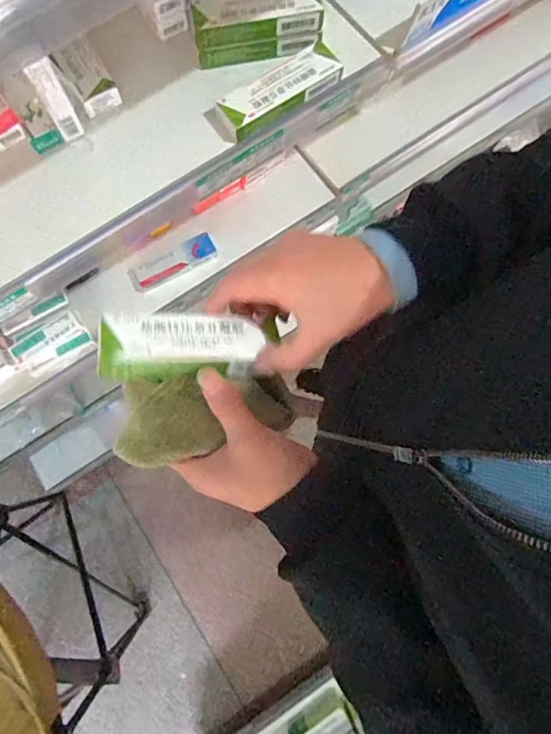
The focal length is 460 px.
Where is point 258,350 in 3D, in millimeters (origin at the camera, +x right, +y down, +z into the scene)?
(-15, -14, 357)

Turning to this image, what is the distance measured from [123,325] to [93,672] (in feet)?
2.936

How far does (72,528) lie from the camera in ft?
4.047

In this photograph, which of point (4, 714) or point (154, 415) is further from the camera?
point (4, 714)

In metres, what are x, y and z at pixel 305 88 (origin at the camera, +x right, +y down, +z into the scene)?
(0.031, -0.298, 0.477)

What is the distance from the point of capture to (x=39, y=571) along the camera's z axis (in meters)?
1.255

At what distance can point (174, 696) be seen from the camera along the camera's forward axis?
4.042 ft

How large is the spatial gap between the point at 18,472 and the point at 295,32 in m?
1.356

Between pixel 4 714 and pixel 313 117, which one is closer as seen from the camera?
pixel 313 117

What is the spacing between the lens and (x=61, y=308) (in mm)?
724

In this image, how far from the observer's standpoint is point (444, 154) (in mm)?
1181

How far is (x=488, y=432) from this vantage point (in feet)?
1.142

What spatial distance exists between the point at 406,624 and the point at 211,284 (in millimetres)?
578

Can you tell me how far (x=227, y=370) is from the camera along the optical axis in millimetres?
362

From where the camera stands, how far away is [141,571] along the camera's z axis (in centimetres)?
126.3

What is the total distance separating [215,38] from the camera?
0.467 m

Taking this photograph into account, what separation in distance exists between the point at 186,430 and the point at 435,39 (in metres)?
0.542

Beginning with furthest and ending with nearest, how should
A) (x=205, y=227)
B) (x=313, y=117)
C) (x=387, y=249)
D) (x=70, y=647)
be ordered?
1. (x=70, y=647)
2. (x=205, y=227)
3. (x=313, y=117)
4. (x=387, y=249)

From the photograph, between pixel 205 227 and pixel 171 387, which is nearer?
pixel 171 387

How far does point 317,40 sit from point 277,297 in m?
0.346

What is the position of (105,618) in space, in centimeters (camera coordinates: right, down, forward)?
(-43.0, 62.4, 118.0)

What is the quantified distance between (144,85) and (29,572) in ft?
4.107

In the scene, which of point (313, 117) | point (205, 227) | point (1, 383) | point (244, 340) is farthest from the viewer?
point (205, 227)
